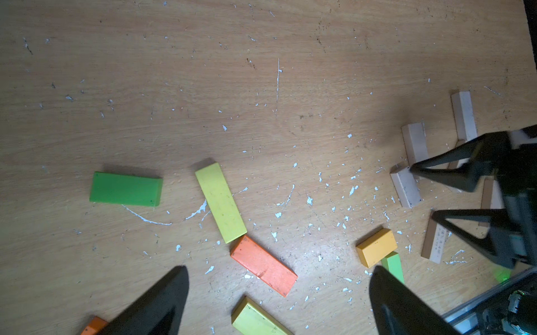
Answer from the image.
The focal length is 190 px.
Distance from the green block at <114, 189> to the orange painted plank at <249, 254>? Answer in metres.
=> 0.162 m or so.
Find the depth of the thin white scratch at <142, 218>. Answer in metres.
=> Approximately 0.214 m.
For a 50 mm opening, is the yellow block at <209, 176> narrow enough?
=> Yes.
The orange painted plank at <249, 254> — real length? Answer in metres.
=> around 0.089 m
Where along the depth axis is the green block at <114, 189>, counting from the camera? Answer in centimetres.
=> Somewhere near 19.8 cm.
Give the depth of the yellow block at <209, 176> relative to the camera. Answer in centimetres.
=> Its depth is about 22.5 cm.
